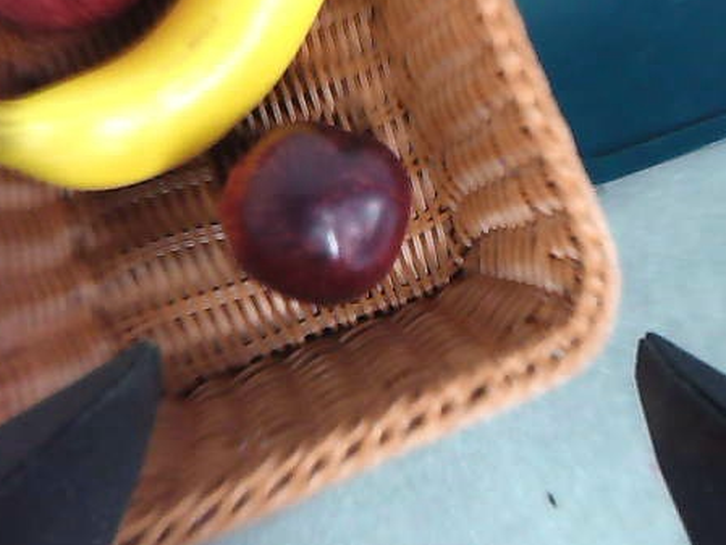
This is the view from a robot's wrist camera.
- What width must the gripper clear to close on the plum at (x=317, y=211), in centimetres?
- Just about 6 centimetres.
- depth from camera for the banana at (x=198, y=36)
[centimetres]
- Maybe 24 centimetres.
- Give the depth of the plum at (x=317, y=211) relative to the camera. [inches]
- The depth is 8 inches.
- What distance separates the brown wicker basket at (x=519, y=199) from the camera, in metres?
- 0.25 metres or so.
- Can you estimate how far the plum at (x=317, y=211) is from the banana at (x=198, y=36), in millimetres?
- Roughly 72 millimetres in a straight line.
